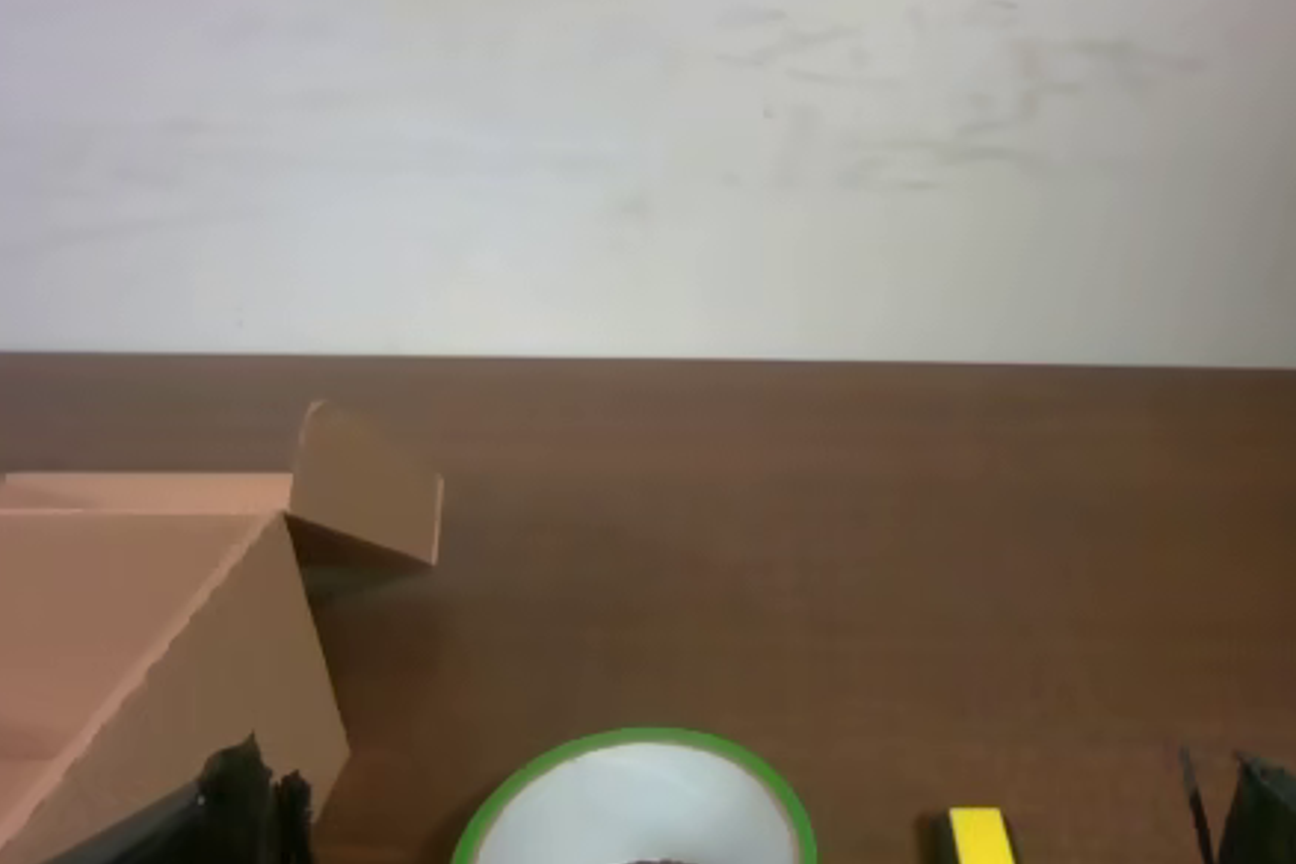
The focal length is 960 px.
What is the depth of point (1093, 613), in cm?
39.5
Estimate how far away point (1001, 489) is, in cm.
48.5
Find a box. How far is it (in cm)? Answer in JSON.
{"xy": [69, 634], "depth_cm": 29.8}
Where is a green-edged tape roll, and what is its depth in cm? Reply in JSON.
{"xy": [628, 797], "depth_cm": 27.3}
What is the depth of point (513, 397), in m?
0.574
